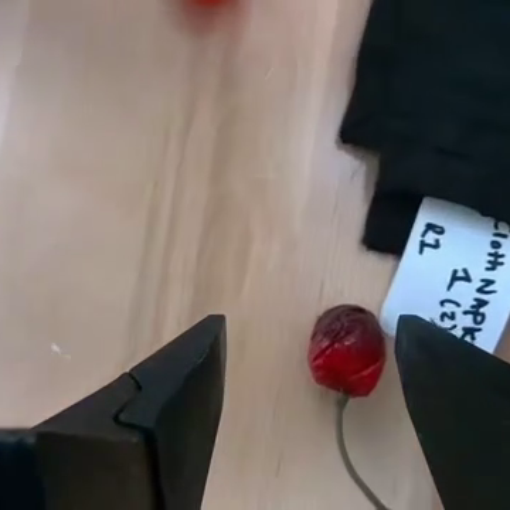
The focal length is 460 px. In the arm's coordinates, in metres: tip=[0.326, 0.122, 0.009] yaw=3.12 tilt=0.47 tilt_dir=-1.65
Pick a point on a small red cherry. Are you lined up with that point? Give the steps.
Small red cherry: at (349, 339)
Going straight down, the gripper lands at: (314, 336)
Offset right in the picture ≈ 0.008 m
Offset up in the picture ≈ -0.001 m
Picture right, in the arm's axes = (cos(yaw), sin(yaw)) = (cos(3.12), sin(3.12)) = (-1.000, 0.022)
Picture up, in the arm's axes = (-sin(yaw), cos(yaw)) = (-0.022, -1.000)
Move = offset right * picture right + offset up * picture up = 0.008 * (-1.000, 0.022) + (-0.001) * (-0.022, -1.000) = (-0.008, 0.001) m
Goal = tip + move = (0.326, 0.122) + (-0.008, 0.001) = (0.318, 0.123) m
Distance to move = sqrt((-0.008)^2 + 0.001^2) = 0.008 m
Lined up (within 0.02 m)? 0.008 < 0.02, so yes
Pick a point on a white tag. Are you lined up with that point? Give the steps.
White tag: at (468, 252)
Going straight down, the gripper lands at: (314, 336)
Offset right in the picture ≈ 0.046 m
Offset up in the picture ≈ 0.023 m
Picture right, in the arm's axes = (cos(yaw), sin(yaw)) = (cos(3.12), sin(3.12)) = (-1.000, 0.022)
Picture up, in the arm's axes = (-sin(yaw), cos(yaw)) = (-0.022, -1.000)
Move = offset right * picture right + offset up * picture up = 0.046 * (-1.000, 0.022) + 0.023 * (-0.022, -1.000) = (-0.047, -0.022) m
Goal = tip + move = (0.326, 0.122) + (-0.047, -0.022) = (0.279, 0.100) m
Distance to move = sqrt((-0.047)^2 + (-0.022)^2) = 0.052 m
Lined up (within 0.02 m)? 0.052 >= 0.02, so no
